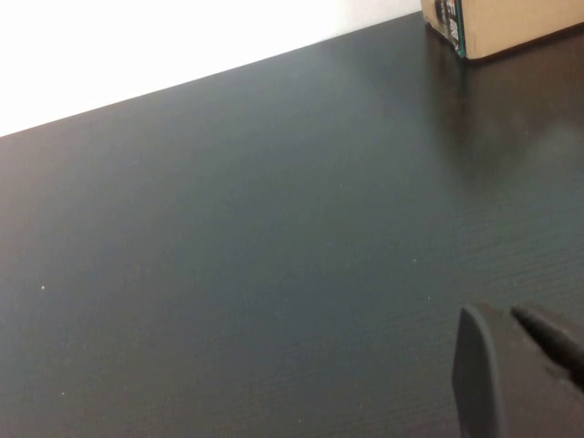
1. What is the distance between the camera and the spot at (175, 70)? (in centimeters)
That's 57.7 centimeters.
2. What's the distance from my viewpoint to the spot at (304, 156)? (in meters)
That's 0.419 meters.
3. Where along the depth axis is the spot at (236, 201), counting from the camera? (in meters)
Its depth is about 0.404 meters.
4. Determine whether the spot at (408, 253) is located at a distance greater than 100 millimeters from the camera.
yes
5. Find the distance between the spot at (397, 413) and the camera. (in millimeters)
It's 253 millimeters away.
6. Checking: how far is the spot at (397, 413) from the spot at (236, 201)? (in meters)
Roughly 0.203 meters in a straight line.
